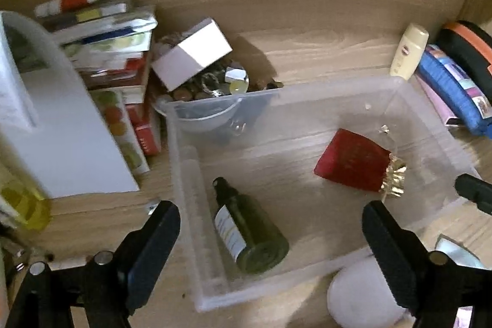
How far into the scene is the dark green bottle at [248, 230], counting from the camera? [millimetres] About 173 millimetres
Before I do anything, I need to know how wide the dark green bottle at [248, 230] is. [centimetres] About 3.8 centimetres
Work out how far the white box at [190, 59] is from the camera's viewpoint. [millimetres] About 227 millimetres
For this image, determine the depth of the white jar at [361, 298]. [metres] About 0.159 metres
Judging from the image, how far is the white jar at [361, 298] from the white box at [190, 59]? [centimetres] About 24.6 centimetres
